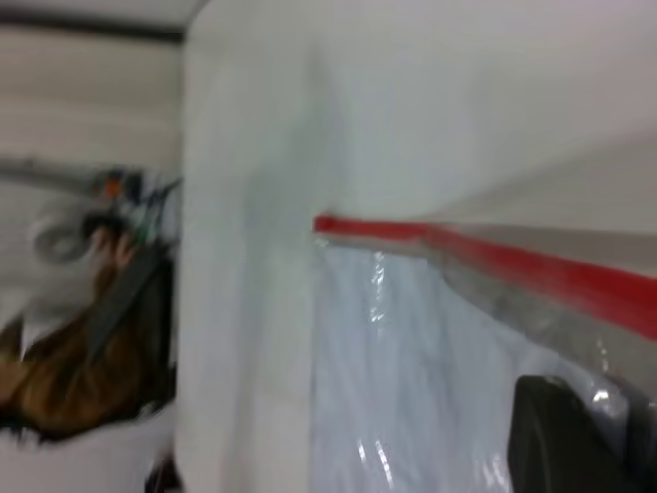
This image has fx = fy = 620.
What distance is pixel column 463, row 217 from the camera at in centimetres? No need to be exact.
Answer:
25
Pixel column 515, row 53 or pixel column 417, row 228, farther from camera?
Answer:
pixel column 417, row 228
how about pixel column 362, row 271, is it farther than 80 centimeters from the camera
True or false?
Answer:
false
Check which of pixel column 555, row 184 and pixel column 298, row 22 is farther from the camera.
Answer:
pixel column 298, row 22
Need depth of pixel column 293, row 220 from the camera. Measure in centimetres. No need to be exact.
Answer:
44
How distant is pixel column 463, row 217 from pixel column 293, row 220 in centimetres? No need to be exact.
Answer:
20
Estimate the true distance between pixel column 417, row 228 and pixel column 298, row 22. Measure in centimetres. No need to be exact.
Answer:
21
